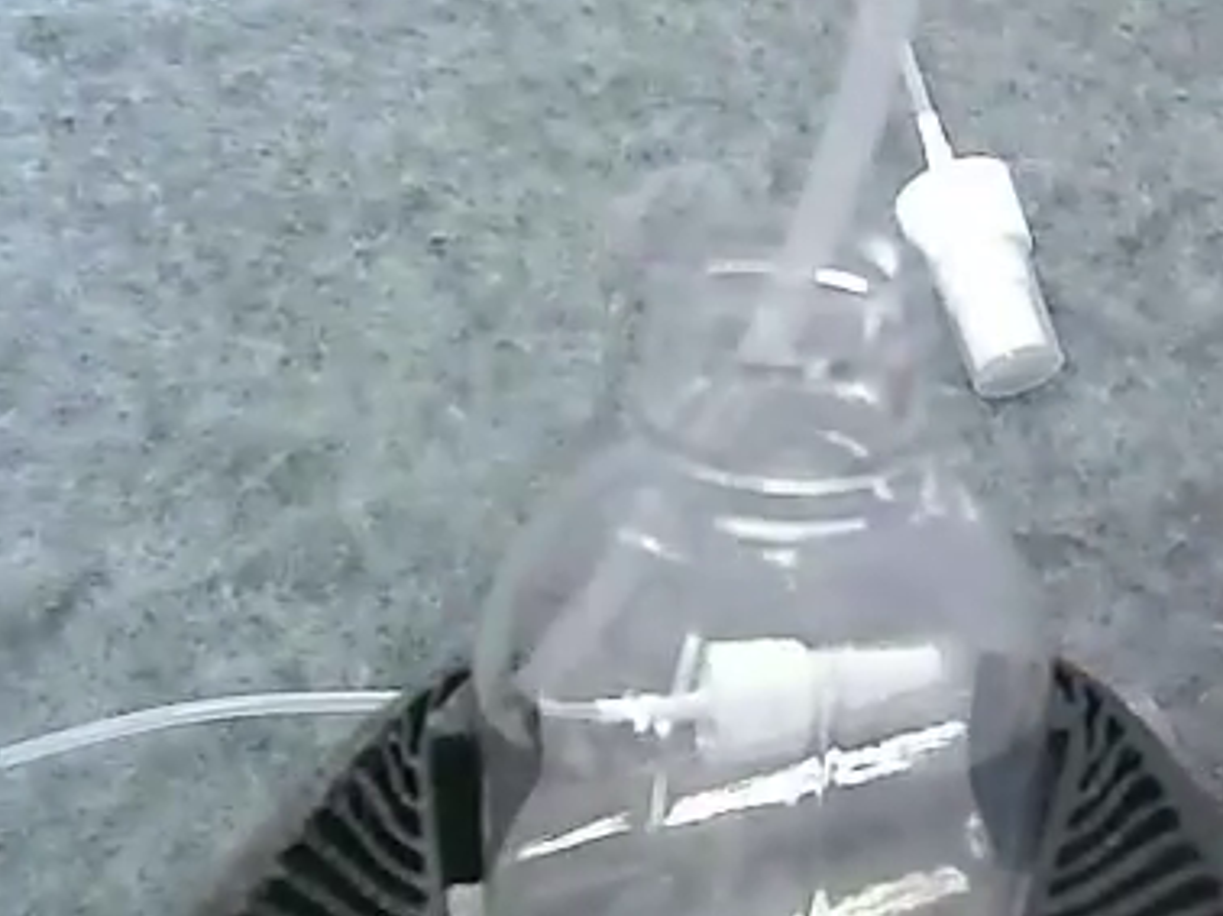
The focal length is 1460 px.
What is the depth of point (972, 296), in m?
0.277
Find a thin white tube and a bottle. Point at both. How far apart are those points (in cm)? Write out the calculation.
Thin white tube: pixel (124, 729), depth: about 23.1 cm
Bottle: pixel (736, 788), depth: about 12.7 cm
Offset across the image: about 10.3 cm
Depth offset = 23.1 - 12.7 = 10.4 cm
Distance = sqrt(offset across the image^2 + depth offset^2) = sqrt(10.3^2 + 10.4^2) = 14.6 cm
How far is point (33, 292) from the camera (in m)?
0.265
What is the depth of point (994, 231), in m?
0.279
